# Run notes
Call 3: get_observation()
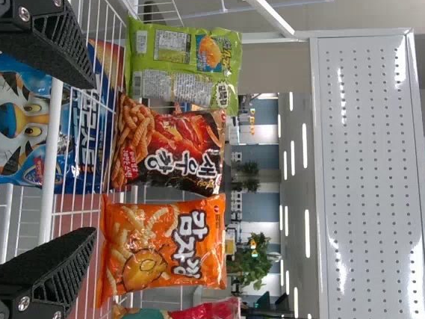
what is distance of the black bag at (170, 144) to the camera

48.4 cm.

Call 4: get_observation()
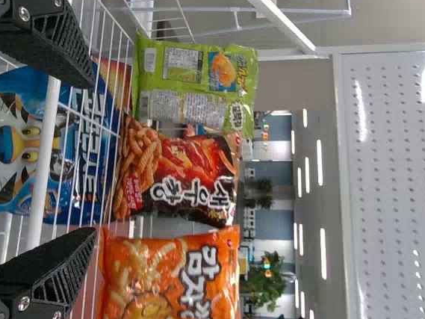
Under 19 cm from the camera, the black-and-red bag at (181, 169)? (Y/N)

N.

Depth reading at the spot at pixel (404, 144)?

47.1 cm.

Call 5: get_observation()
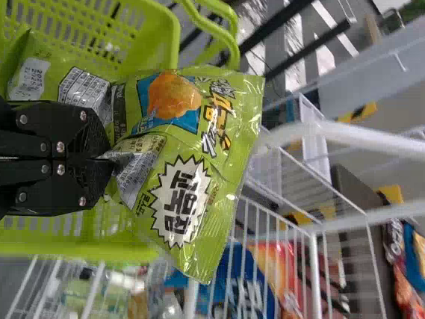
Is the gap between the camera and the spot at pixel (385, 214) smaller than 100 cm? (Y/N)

Y.

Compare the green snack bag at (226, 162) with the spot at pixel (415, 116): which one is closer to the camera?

The green snack bag at (226, 162).

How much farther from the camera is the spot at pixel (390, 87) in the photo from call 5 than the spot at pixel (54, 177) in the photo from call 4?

138.2 cm.

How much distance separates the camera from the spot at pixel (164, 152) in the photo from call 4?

43.5 cm.

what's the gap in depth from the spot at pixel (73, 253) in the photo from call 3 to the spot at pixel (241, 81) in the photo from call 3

206.7 cm.

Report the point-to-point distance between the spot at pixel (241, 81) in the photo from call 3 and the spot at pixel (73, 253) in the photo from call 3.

217.7 cm.

